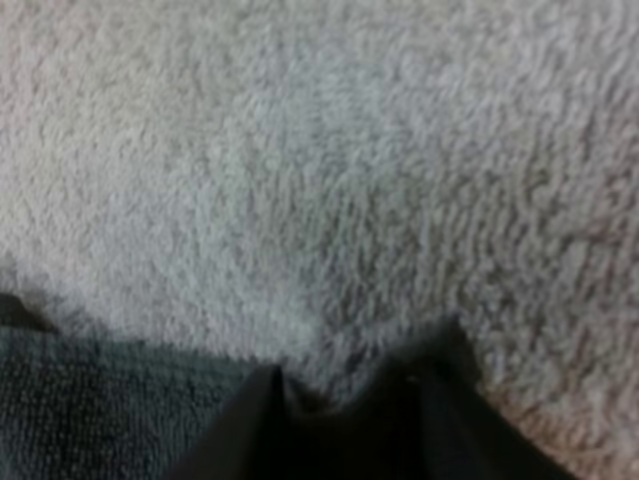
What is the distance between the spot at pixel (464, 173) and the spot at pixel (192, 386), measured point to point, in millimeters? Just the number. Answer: 81
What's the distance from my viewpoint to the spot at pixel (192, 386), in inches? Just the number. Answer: 5.7
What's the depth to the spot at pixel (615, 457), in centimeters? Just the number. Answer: 11.0
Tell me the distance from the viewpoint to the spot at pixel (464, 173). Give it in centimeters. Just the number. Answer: 10.9
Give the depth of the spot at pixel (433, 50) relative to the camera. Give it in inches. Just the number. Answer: 4.0
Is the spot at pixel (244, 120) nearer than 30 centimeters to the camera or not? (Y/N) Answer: Y
